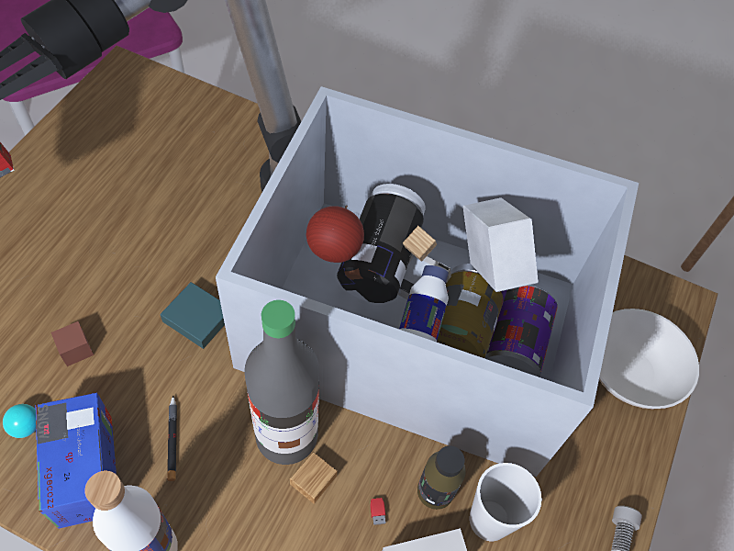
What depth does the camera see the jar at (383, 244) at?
895 millimeters
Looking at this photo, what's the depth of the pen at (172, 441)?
908 millimeters
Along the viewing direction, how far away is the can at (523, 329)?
942 millimeters
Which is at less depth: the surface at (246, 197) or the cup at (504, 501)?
the cup at (504, 501)
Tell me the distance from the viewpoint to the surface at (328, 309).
776 millimeters
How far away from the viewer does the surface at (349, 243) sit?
856 millimeters
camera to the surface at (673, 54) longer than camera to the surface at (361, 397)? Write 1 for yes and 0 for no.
1
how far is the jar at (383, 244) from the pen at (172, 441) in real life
344 millimeters
